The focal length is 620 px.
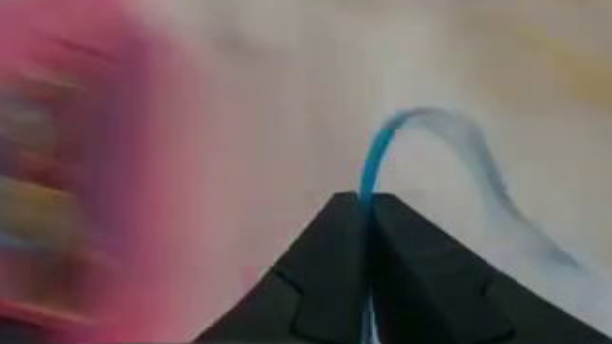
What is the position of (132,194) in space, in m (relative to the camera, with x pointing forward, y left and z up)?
(0.306, 0.086, -0.011)

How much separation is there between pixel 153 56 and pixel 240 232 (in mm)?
114

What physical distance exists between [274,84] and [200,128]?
0.141 ft

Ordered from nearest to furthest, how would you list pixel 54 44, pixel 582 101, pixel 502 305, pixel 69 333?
pixel 502 305 < pixel 582 101 < pixel 69 333 < pixel 54 44

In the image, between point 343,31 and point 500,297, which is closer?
point 500,297

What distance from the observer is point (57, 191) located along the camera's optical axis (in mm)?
314

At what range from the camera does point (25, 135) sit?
0.331 metres

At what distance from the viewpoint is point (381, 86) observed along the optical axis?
28.4 cm

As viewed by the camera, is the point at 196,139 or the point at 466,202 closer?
the point at 466,202

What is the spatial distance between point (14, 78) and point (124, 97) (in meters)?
0.075

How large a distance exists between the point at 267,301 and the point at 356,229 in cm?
2.5

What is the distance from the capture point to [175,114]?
12.32 inches

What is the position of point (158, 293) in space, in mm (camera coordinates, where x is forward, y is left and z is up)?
(286, 67, -55)

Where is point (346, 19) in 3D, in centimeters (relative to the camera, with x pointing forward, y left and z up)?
(30.1, -2.0, 7.6)

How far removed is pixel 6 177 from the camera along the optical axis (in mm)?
324

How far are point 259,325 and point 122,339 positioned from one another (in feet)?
0.794

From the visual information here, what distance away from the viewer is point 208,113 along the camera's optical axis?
0.308m

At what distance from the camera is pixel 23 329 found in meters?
0.295

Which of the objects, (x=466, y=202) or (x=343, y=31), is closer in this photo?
(x=466, y=202)

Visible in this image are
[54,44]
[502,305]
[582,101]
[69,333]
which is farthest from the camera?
[54,44]

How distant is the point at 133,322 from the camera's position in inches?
11.22

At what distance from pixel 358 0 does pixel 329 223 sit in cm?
23.1

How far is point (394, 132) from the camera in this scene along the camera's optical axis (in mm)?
276
